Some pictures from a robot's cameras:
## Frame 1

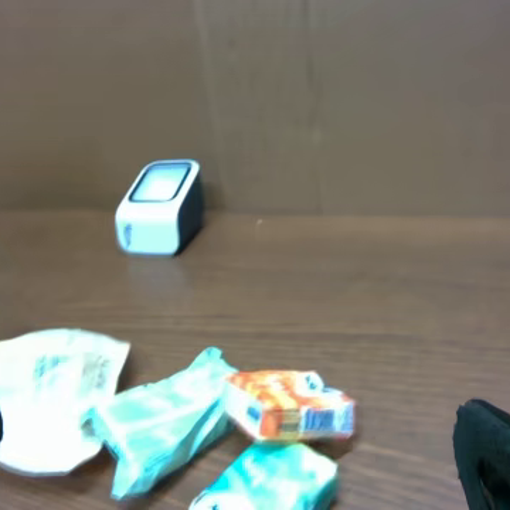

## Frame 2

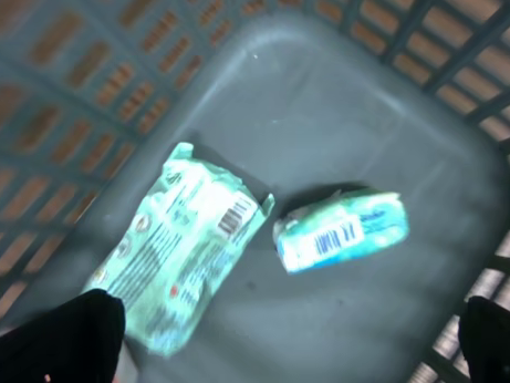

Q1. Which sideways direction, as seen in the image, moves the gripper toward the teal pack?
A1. Right

